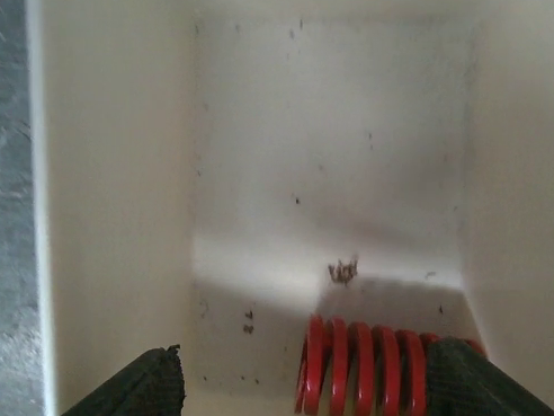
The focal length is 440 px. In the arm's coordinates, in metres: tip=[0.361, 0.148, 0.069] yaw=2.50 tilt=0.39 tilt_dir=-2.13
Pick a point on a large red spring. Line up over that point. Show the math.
Large red spring: pixel (366, 370)
Where the gripper would land: (300, 301)
Offset right in the picture ≈ 0.020 m
Offset up in the picture ≈ -0.014 m
Picture right, in the arm's axes = (cos(yaw), sin(yaw)) = (cos(2.50), sin(2.50)) = (-0.801, 0.598)
Picture up, in the arm's axes = (-sin(yaw), cos(yaw)) = (-0.598, -0.801)
Move = offset right · picture right + offset up · picture up = 0.020 · (-0.801, 0.598) + (-0.014) · (-0.598, -0.801) = (-0.008, 0.023) m
Goal = tip + move = (0.361, 0.148) + (-0.008, 0.023) = (0.353, 0.171) m
Length of the move = √((-0.008)² + 0.023²) = 0.024 m
Lined up already (within 0.02 m)? 0.024 ≥ 0.02, so no
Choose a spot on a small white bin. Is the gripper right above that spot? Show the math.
Small white bin: pixel (113, 174)
Where the gripper would land: (300, 301)
Offset right in the picture ≈ -0.043 m
Offset up in the picture ≈ 0.043 m
Picture right, in the arm's axes = (cos(yaw), sin(yaw)) = (cos(2.50), sin(2.50)) = (-0.801, 0.598)
Picture up, in the arm's axes = (-sin(yaw), cos(yaw)) = (-0.598, -0.801)
Move = offset right · picture right + offset up · picture up = -0.043 · (-0.801, 0.598) + 0.043 · (-0.598, -0.801) = (0.009, -0.060) m
Goal = tip + move = (0.361, 0.148) + (0.009, -0.060) = (0.370, 0.088) m
Length of the move = √(0.009² + (-0.060)²) = 0.061 m
Lined up (within 0.02 m)? 0.061 ≥ 0.02, so no
